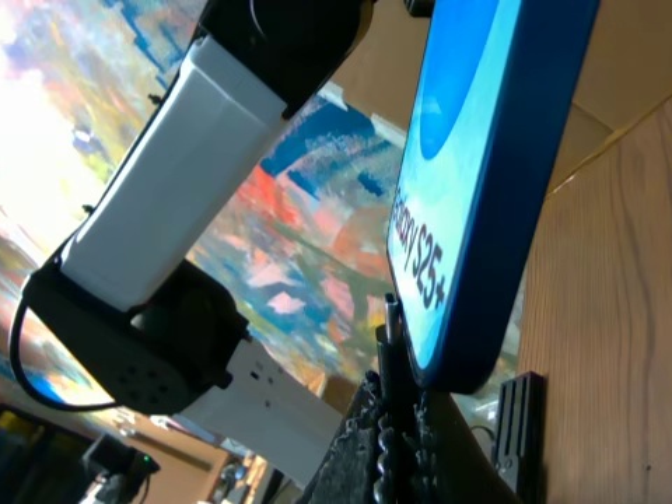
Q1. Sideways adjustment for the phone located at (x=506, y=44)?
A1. Right: 0.5 in

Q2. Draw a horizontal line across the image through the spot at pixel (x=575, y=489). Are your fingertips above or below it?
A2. Above

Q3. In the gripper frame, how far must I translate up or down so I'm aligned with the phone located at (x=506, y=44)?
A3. Up: 2.8 in

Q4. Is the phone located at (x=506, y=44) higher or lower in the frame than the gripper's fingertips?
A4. Higher

